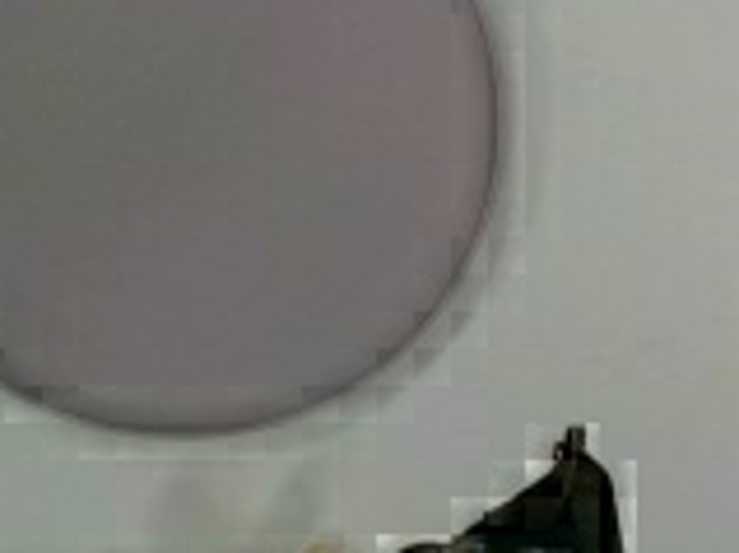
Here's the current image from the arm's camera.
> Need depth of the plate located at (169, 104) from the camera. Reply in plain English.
The camera sees the plate located at (169, 104) at a depth of 47.0 centimeters.
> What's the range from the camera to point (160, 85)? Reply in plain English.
The depth of point (160, 85) is 47.0 centimeters.
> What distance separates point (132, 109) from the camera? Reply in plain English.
The z-distance from the camera to point (132, 109) is 47.0 centimeters.
